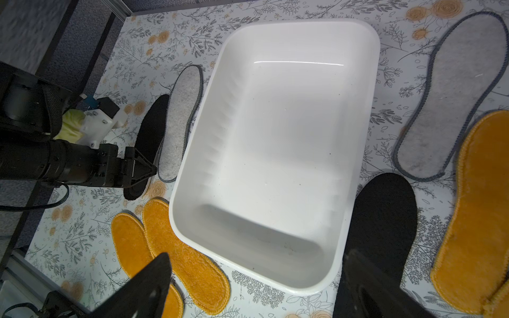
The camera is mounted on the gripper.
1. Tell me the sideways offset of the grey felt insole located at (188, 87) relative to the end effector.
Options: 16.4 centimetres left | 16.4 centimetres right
16.4 centimetres left
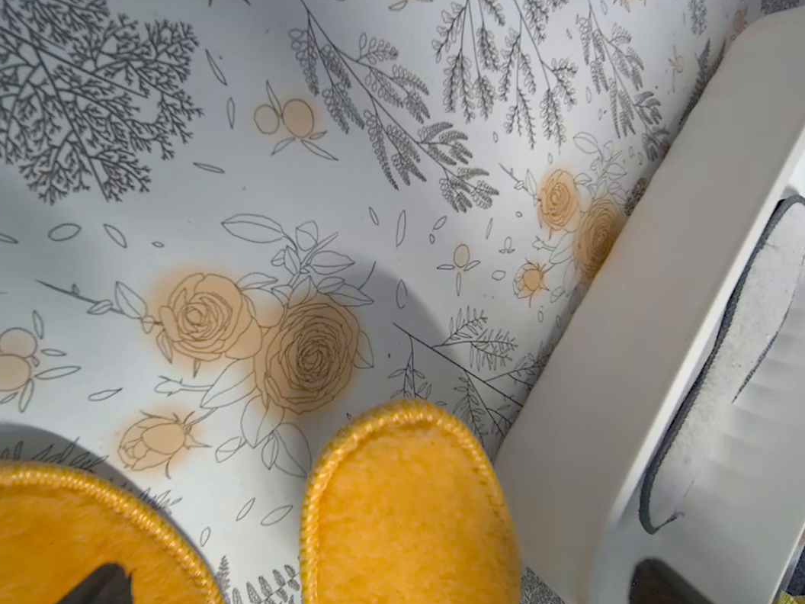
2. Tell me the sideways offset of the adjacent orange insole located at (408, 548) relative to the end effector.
1.2 centimetres right
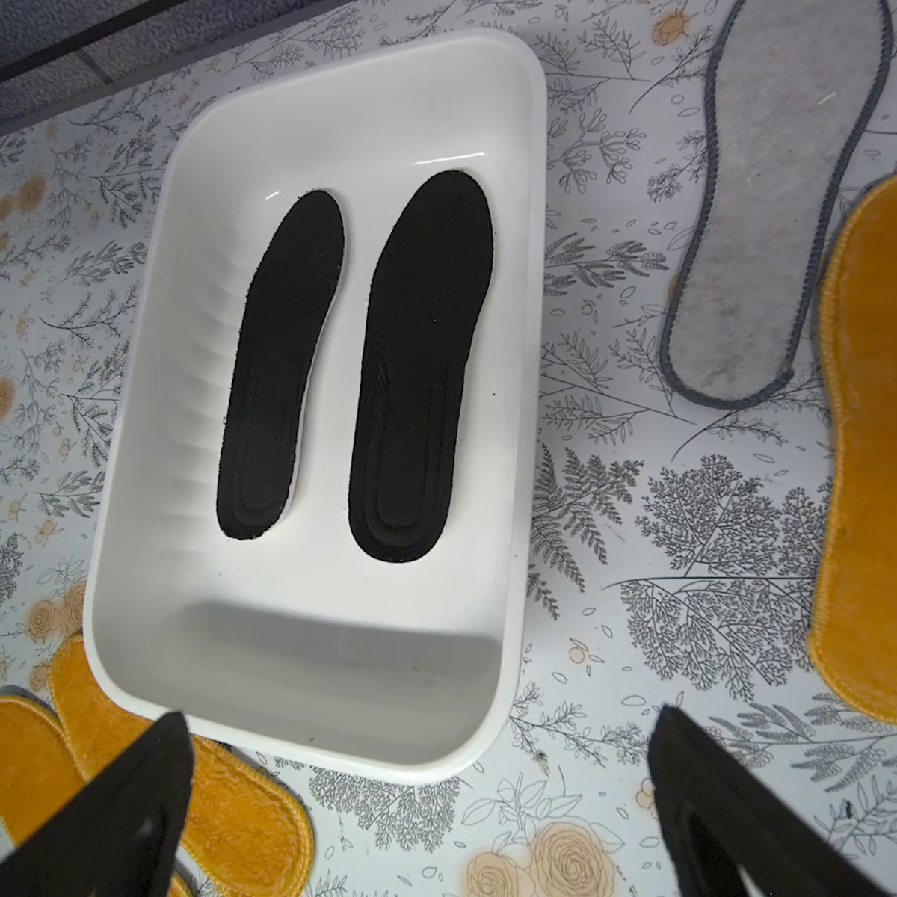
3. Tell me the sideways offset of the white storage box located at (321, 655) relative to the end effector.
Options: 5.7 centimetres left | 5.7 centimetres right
5.7 centimetres left
